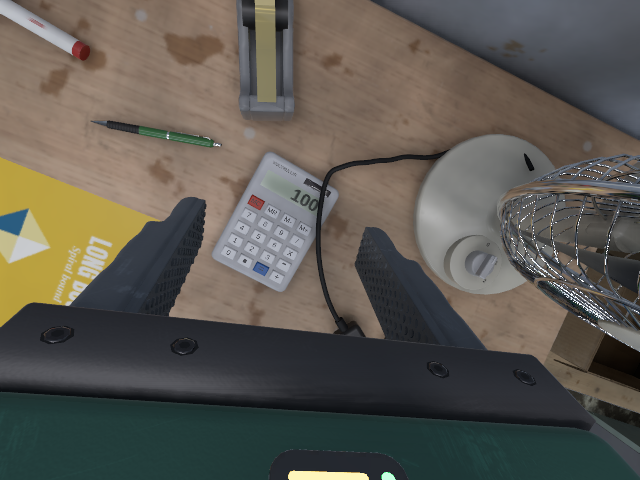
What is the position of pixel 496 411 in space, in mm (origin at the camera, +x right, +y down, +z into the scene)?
(33, 32, 66)

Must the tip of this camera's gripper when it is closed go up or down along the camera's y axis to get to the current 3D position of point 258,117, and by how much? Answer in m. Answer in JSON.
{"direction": "up", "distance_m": 0.135}

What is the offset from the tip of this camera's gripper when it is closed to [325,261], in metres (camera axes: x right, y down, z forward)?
(0.025, 0.030, 0.272)

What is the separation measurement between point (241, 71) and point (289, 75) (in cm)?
5.1

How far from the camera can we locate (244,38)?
37.3 centimetres

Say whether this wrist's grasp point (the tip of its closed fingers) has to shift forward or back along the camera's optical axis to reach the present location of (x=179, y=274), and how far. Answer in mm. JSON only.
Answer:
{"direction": "back", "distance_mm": 52}

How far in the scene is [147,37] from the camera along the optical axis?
15.53 inches

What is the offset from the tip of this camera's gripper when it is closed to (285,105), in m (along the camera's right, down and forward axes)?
(-0.018, -0.137, 0.186)

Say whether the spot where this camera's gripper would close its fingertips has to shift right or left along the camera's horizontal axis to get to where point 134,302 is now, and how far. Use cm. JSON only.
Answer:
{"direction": "left", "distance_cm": 2.9}

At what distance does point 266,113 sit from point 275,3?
0.10 meters

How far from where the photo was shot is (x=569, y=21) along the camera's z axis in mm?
341

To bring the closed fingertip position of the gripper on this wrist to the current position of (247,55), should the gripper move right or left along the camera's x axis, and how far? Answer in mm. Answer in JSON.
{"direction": "left", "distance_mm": 59}

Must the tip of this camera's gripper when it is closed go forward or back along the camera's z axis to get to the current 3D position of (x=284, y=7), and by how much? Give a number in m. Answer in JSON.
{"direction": "forward", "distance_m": 0.173}

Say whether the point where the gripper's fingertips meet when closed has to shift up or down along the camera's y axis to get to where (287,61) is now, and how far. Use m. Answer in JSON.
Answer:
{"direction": "up", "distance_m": 0.190}

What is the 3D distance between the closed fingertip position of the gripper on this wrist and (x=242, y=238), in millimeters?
249

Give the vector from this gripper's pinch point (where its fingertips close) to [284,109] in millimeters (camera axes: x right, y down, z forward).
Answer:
(-19, -134, 188)

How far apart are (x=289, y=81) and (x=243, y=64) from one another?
5.1 cm

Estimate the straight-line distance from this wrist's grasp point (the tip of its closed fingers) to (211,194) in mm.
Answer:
271

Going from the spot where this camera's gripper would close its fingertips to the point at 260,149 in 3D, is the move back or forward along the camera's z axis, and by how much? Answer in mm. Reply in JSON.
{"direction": "forward", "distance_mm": 242}

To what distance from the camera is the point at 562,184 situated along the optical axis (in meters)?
0.19
